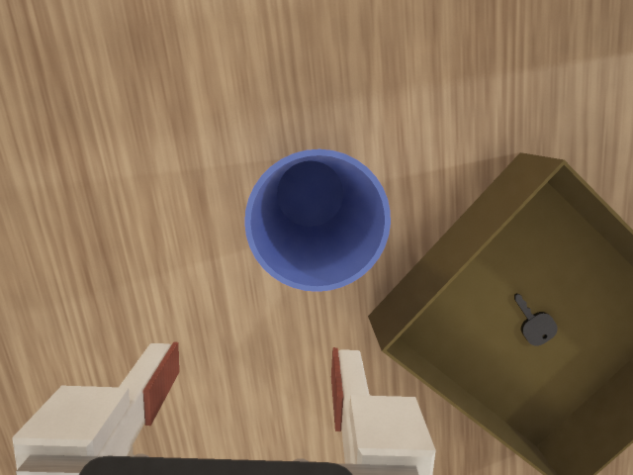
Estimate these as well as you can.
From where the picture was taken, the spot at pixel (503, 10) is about 29 cm away.
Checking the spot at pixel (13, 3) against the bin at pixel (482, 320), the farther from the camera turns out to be the bin at pixel (482, 320).
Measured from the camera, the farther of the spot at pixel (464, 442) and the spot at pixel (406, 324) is the spot at pixel (464, 442).
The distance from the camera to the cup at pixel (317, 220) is 31 cm.
